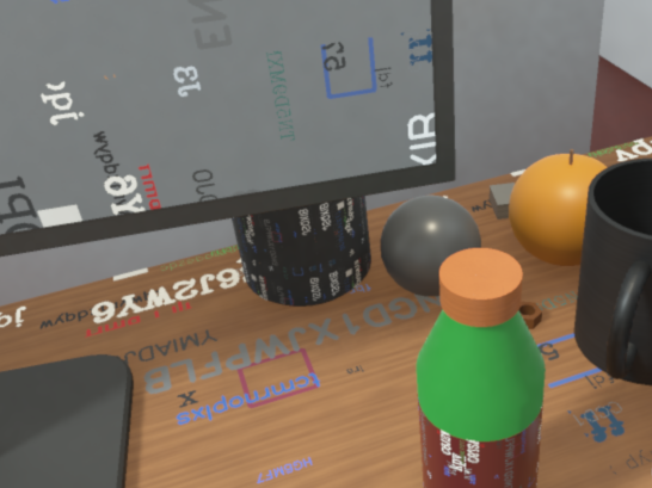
Is it the case that pixel (540, 183) is closer to the camera than the bottle at pixel (480, 415)? Format: JSON
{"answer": false}
Along the viewing direction, how far away is the ball at pixel (425, 241)? Use cm. Format: JSON
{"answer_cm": 47.0}
From the camera's viewpoint, is the mug at pixel (644, 259) closer in than the nut at pixel (533, 313)? Format: JSON
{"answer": true}
Depth reading at pixel (296, 193)? Use cm. Format: JSON
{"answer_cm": 34.1}
Is it pixel (103, 396) or pixel (627, 307) that's farther from the camera? Format: JSON
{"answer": "pixel (103, 396)"}
